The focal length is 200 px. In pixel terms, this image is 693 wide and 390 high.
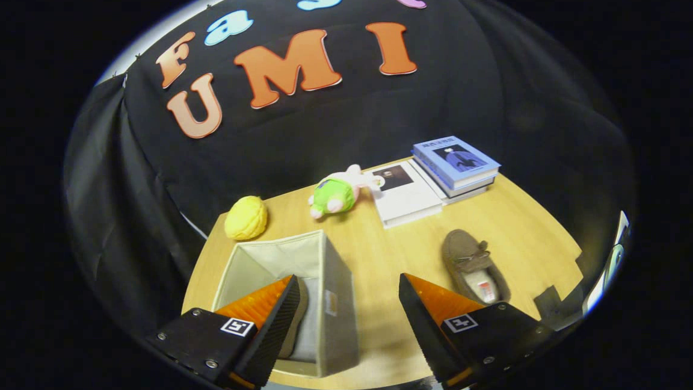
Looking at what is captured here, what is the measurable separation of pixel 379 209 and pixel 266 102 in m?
0.60

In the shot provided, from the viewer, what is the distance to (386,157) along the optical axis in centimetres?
81.4

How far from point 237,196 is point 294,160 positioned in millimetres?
364

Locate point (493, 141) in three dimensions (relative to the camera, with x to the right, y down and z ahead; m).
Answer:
(0.761, -0.320, 0.779)

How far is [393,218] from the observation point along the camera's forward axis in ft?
1.50

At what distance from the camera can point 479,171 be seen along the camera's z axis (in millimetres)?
406

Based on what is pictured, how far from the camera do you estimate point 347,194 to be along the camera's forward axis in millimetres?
507

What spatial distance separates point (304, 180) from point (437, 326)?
817 millimetres

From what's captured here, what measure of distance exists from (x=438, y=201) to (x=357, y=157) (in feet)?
1.44

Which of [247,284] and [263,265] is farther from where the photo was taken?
[263,265]

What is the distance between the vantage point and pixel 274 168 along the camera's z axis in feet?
2.60

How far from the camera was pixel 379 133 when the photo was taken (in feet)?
2.45

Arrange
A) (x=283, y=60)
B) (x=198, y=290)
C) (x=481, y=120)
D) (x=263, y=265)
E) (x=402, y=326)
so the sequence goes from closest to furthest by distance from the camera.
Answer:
(x=402, y=326) → (x=263, y=265) → (x=198, y=290) → (x=283, y=60) → (x=481, y=120)

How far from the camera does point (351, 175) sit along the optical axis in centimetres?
53.2

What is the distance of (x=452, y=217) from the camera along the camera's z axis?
17.51 inches

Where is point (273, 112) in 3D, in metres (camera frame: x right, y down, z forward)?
(-0.277, -0.358, 0.653)

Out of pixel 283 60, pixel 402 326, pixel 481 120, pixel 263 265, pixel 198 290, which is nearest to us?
pixel 402 326

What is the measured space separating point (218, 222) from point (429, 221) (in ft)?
2.65

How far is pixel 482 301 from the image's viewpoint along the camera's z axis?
0.20m

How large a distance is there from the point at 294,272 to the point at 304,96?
0.66 meters

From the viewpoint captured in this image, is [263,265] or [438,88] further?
[438,88]

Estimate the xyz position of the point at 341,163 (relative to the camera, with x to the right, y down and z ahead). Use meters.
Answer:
(-0.021, -0.151, 0.810)
